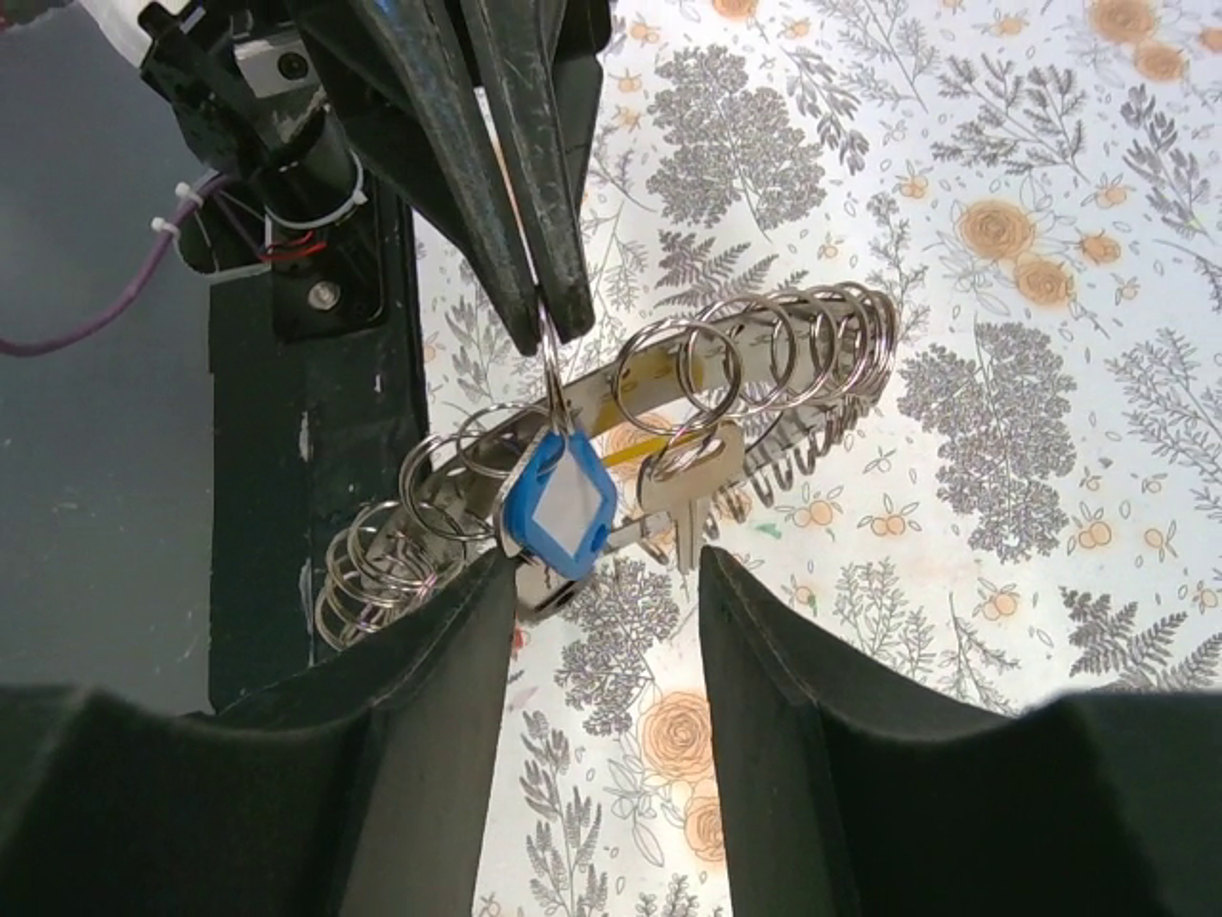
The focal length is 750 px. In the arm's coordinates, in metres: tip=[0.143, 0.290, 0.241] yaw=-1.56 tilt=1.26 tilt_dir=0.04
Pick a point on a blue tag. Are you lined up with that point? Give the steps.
Blue tag: at (562, 497)
Going straight down, the gripper lands at: (660, 685)
Offset right in the picture ~ -0.006 m
Offset up in the picture ~ 0.007 m
Picture right, in the arm's axes = (cos(yaw), sin(yaw)) = (cos(-1.56), sin(-1.56)) = (0.011, -1.000)
Picture up, in the arm's axes = (-sin(yaw), cos(yaw)) = (1.000, 0.011)
Move = offset right * picture right + offset up * picture up = -0.006 * (0.011, -1.000) + 0.007 * (1.000, 0.011) = (0.007, 0.006) m
Goal = tip + move = (0.143, 0.290) + (0.007, 0.006) = (0.150, 0.296) m
Length of the move = sqrt(0.007**2 + 0.006**2) = 0.009 m
Lined up (within 0.02 m)? 0.009 < 0.02, so yes
